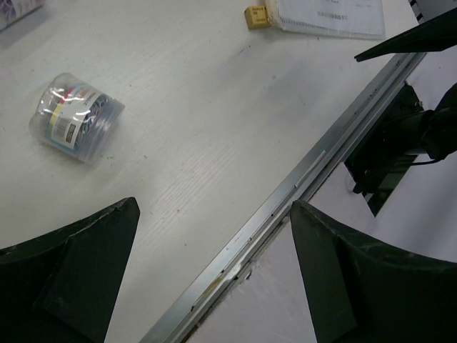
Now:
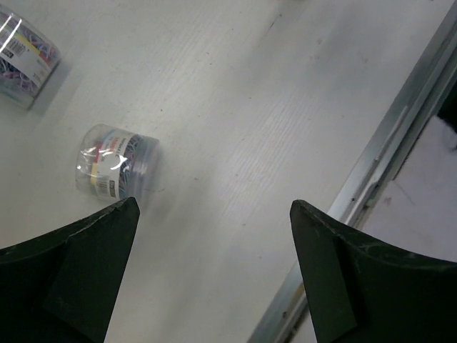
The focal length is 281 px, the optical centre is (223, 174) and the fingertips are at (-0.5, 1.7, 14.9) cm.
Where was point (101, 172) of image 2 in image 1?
[65, 113]
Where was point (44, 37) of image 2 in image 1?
out of view
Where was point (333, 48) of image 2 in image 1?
[283, 86]
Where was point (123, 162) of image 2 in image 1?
[89, 113]
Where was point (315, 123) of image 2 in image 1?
[257, 139]
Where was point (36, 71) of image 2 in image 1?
[22, 2]
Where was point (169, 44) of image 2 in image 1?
[153, 33]
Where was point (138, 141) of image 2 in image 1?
[104, 102]
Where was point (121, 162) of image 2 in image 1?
[87, 112]
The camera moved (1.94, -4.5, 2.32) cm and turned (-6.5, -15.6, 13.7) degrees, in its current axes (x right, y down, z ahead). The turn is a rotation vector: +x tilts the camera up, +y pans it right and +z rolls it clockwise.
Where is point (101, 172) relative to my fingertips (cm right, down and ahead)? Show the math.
Same point in image 1: (65, 113)
Lens distortion: small
Without the rotation = (65, 113) rotated by (6.5, 15.6, -13.7) degrees = (139, 115)
Shift in y = 115 - 172 = -57 px
Pixels from centre = 115 - 174 = -59 px
Depth = (focal length * move down - pixels from centre * move ahead) / shift = (281 * (-4.5) - (-59) * 2.32) / (-57) = (-1264.5 - (-136.88)) / (-57) = -1127.62 / (-57) = 19.8 cm
Right of the camera = (x - centre x) * depth / focal length = (101 - 223) * 19.8 / 281 = -8.6 cm
Down from the camera = (y - centre y) * depth / focal length = (172 - 174) * 19.8 / 281 = -0.1 cm
Offset = (right, down, depth) - fingertips = (-8.6, -0.1, 19.8) - (-0.5, 1.7, 14.9) = (-8.1, -1.8, 4.9) cm
Between the fingers? no
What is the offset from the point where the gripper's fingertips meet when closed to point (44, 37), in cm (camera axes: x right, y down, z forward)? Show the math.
Same point in image 1: out of view, so can't triangulate
Depth by eye ~ 21.2 cm
Right of the camera ~ -13.7 cm
Down from the camera ~ -10.4 cm
Offset = (right, down, depth) - fingertips = (-13.7, -10.4, 21.2) - (-0.5, 1.7, 14.9) = (-13.2, -12.1, 6.3) cm
Between the fingers? no
